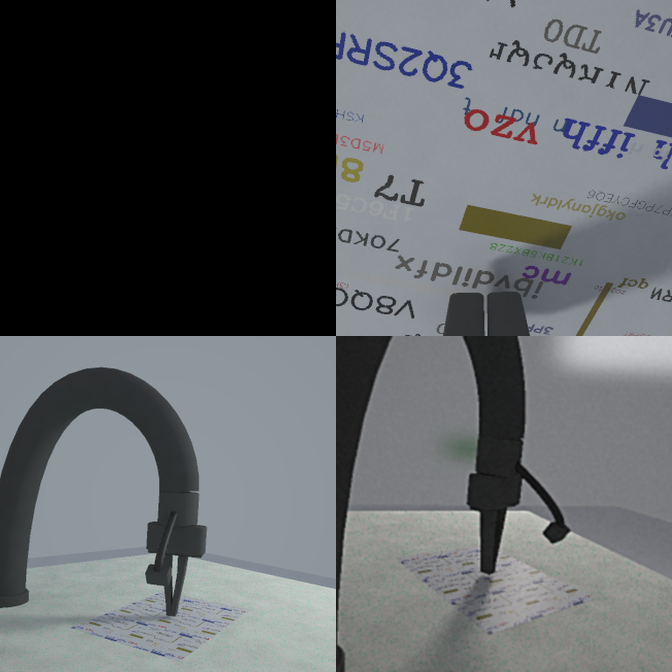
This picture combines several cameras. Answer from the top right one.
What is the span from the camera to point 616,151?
0.376 feet

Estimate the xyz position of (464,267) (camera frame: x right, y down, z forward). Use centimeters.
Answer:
(-1.0, 2.5, 13.3)

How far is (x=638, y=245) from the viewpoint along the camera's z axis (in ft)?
0.431

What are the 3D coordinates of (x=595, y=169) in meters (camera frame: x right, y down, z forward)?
(0.020, 0.000, 0.117)

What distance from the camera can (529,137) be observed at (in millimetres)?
111

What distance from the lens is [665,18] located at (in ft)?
0.320

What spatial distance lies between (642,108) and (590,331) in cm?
7.0

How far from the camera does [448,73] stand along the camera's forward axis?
0.102 meters

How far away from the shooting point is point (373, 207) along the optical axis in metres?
0.120

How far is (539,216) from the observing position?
4.89 inches

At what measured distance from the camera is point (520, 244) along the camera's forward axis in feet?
0.423

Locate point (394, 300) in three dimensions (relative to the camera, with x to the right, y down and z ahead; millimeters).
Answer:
(-28, 34, 138)

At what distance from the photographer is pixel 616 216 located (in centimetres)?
12.5
